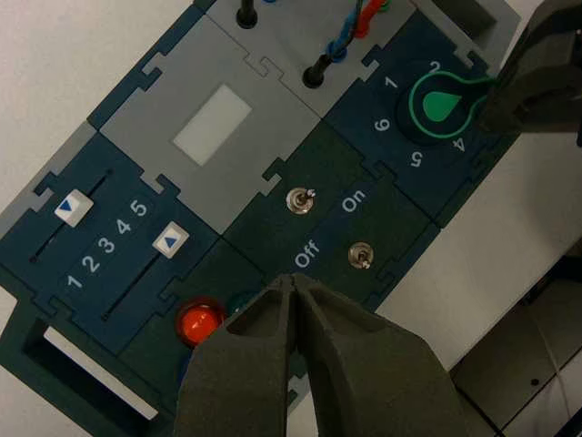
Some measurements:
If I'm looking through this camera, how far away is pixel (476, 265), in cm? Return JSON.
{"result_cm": 36.5}
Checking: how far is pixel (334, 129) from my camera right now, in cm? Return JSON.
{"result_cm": 25.6}
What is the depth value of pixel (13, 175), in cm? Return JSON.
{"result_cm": 30.4}
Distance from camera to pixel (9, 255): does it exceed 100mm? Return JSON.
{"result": true}
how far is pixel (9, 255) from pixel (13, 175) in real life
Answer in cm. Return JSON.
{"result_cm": 11.2}
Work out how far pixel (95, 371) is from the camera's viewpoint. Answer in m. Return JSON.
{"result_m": 0.286}
